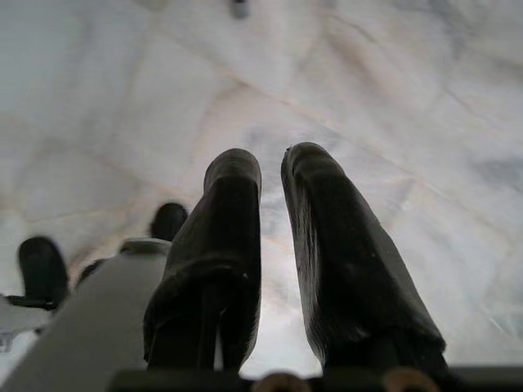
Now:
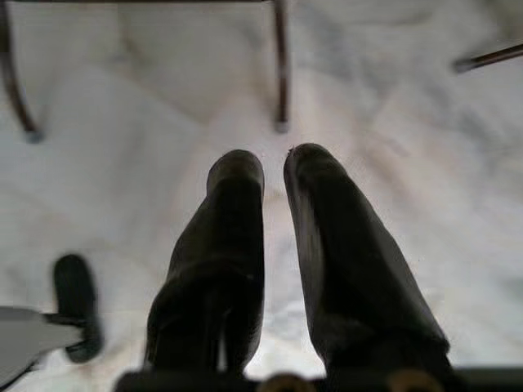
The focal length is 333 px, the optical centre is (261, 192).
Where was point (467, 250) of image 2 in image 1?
[437, 136]
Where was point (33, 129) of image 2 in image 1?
out of view
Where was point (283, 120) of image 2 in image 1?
[242, 1]
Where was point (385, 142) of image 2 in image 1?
[349, 26]
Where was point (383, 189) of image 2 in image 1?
[349, 75]
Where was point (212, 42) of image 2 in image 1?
out of view
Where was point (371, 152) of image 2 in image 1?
[335, 36]
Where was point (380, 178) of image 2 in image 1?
[345, 63]
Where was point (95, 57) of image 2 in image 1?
out of view
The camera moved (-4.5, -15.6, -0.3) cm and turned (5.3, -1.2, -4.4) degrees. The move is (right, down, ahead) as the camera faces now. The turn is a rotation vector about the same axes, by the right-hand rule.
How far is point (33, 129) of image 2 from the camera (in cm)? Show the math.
Match in image 1: out of view, so can't triangulate
Estimated depth ≈ 61.2 cm
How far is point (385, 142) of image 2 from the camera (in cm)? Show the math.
Match in image 1: (349, 26)
Lens distortion: small
Corrected for the turn = (349, 26) rotated by (-5.3, 1.2, 4.4) degrees = (364, 69)
Parallax in y = 69 − 142 = -73 px
Pixels from centre = 69 − 192 = -123 px
Depth = (focal length × move down − pixels from centre × move ahead) / parallax = (333 × (-15.6) − (-123) × (-0.3)) / (-73) = (-5194.8 − 36.9) / (-73) = -5231.7 / (-73) = 71.7 cm
